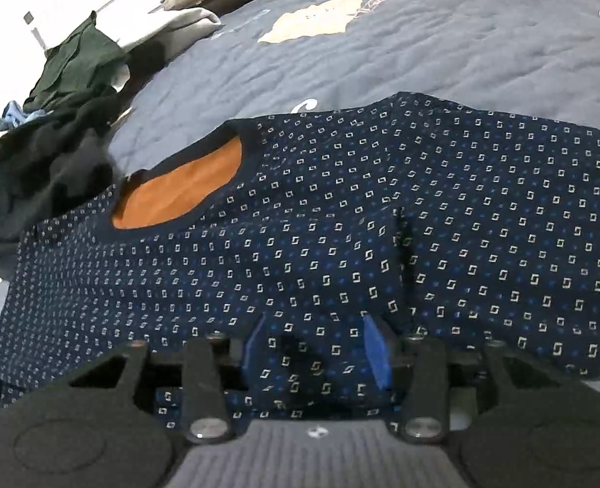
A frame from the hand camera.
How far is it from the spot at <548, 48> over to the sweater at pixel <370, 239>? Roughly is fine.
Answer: My estimate is 28cm.
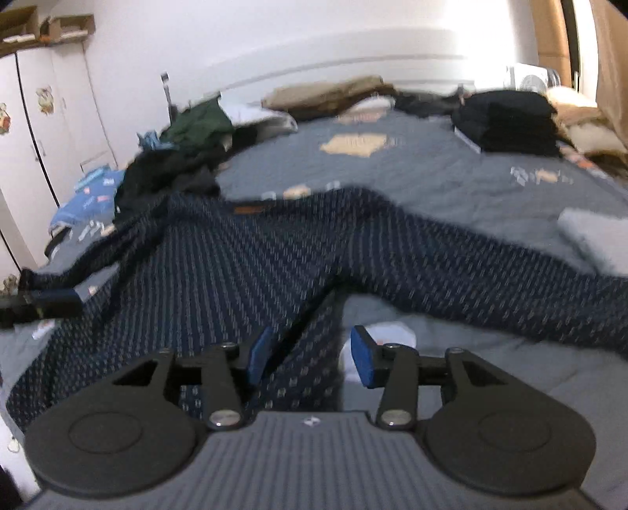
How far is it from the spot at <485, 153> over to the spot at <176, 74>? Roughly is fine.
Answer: My estimate is 202cm.
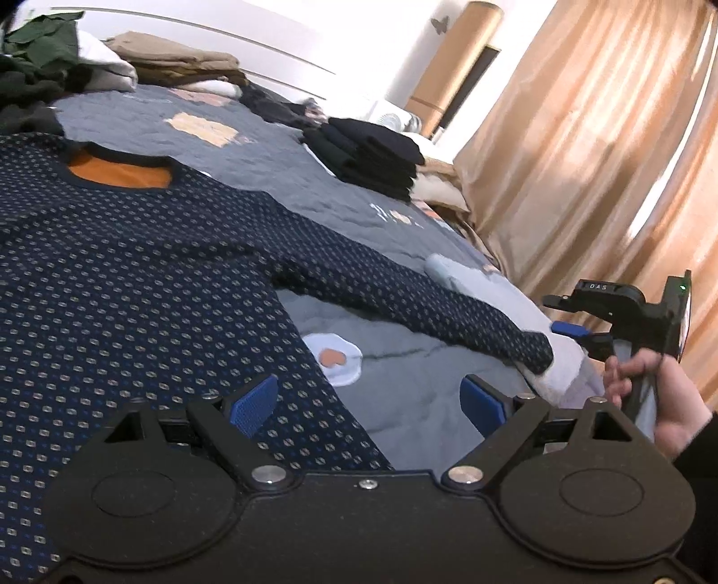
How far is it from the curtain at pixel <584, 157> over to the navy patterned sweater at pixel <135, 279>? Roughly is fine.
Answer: My estimate is 159cm.
